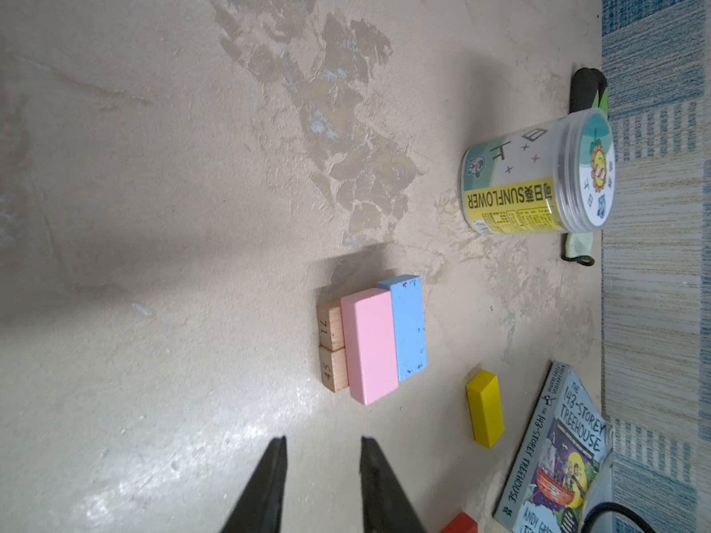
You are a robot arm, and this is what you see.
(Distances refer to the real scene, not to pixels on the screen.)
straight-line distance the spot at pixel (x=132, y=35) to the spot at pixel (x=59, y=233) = 8.8 centimetres
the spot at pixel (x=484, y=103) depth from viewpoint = 30.0 centimetres
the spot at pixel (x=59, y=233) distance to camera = 11.0 centimetres
